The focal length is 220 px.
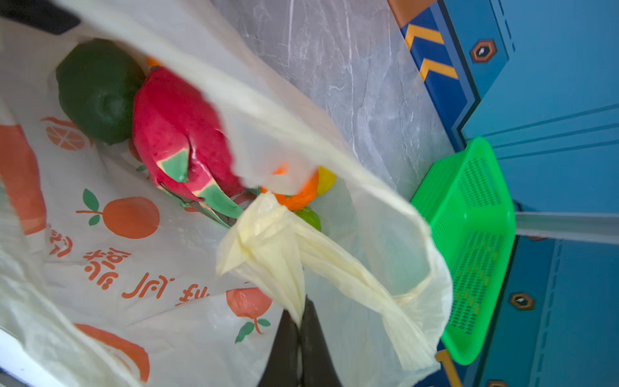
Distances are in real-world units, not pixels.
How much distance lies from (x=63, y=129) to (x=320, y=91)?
325 millimetres

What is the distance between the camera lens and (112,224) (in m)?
0.197

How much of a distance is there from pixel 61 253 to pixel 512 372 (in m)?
0.717

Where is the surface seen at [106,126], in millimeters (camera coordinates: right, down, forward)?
(-166, -48, 183)

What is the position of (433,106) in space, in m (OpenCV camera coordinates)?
(0.327, -0.188, 0.543)

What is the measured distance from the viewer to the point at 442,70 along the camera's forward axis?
529 mm

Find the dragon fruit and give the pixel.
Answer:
(174, 134)

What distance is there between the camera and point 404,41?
507 mm

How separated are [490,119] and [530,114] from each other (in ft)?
0.220

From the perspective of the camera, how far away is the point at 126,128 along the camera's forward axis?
0.192 metres

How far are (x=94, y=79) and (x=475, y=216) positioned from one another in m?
0.748

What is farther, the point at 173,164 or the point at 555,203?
the point at 555,203

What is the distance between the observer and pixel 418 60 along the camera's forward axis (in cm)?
54.7

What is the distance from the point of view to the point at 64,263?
0.162 metres

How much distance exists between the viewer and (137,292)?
179 millimetres

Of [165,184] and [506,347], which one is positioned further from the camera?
[506,347]

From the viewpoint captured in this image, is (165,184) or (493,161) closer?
(165,184)

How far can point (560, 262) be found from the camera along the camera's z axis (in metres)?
0.507
